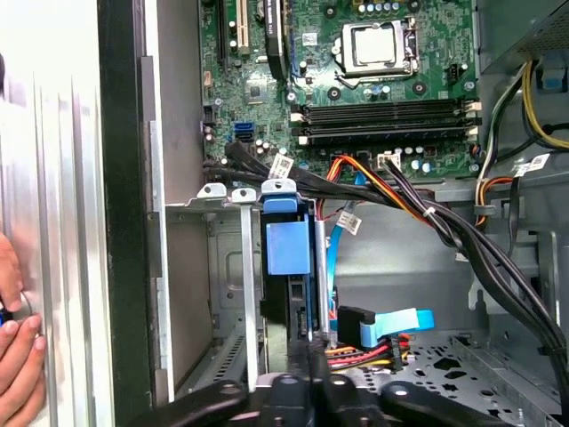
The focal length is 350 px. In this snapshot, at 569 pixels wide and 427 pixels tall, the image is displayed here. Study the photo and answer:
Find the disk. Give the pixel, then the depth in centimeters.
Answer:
(290, 257), 17.7 centimeters

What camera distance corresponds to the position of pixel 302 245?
17.7 centimetres

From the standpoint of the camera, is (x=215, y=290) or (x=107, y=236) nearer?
(x=107, y=236)

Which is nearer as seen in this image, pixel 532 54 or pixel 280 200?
pixel 280 200

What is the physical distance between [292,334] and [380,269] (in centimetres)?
17.1

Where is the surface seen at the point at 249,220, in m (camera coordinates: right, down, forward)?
(-0.018, 0.001, 0.180)

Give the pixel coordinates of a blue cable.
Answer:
(387, 325)

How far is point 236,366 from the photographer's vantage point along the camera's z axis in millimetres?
245

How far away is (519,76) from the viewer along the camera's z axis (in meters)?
0.295

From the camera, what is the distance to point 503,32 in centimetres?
27.9

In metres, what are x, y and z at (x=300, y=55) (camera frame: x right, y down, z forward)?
(0.014, -0.147, 0.317)

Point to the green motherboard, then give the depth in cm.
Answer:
(356,88), 31.3 cm

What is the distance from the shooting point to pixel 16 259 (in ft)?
1.145

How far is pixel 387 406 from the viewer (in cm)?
10.5

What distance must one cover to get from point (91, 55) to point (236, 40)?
15.4cm

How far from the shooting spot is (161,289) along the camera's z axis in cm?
17.0

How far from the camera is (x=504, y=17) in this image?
0.908ft

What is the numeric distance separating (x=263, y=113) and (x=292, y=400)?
26.4 cm
